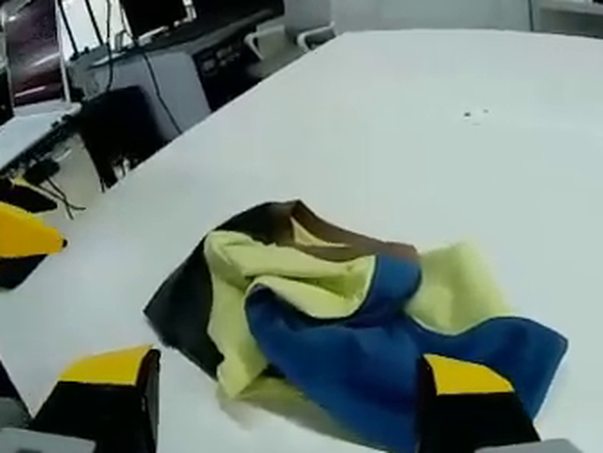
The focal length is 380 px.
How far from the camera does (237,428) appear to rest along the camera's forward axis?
22.8 centimetres

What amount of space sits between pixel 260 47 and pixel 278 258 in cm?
226.3

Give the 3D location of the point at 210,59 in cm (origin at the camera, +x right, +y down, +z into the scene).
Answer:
(-54.4, -99.3, 206.0)

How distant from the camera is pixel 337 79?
28.56 inches

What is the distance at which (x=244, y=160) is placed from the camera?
1.738 ft

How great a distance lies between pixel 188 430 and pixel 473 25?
3.972 feet

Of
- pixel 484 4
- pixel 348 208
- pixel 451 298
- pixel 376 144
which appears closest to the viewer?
pixel 451 298

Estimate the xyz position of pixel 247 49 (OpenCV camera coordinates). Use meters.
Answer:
(-0.340, -1.138, 2.227)

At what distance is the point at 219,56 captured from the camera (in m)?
2.103

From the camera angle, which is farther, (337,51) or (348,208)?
(337,51)

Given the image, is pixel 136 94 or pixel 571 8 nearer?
pixel 571 8

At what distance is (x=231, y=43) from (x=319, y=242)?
2.190m

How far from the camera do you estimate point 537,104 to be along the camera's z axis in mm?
479

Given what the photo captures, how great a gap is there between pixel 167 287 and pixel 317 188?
20.2 centimetres

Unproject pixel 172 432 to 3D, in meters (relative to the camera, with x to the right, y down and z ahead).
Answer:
(-0.088, 0.150, 0.231)

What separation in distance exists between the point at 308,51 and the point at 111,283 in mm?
1773

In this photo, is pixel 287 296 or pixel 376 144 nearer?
pixel 287 296

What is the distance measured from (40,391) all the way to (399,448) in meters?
0.307

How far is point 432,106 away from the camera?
1.769 feet

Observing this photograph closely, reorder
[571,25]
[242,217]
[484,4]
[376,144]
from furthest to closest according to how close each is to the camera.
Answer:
1. [571,25]
2. [484,4]
3. [376,144]
4. [242,217]

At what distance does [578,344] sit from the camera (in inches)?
8.14

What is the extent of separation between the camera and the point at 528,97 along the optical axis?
50.0 cm

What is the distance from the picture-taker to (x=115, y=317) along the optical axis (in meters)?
0.332
